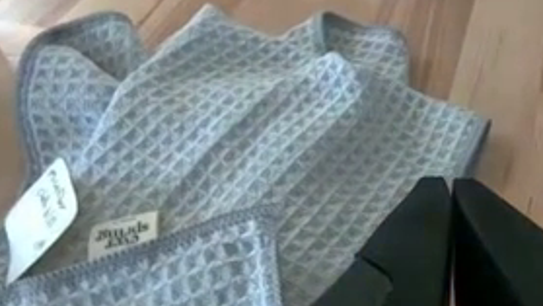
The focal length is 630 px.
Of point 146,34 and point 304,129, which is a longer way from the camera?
Point 146,34
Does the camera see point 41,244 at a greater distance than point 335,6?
No
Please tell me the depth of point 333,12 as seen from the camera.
33.0 centimeters
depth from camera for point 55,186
26.9 centimeters
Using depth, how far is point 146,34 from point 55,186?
12.4 centimeters
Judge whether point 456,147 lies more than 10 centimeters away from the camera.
Yes
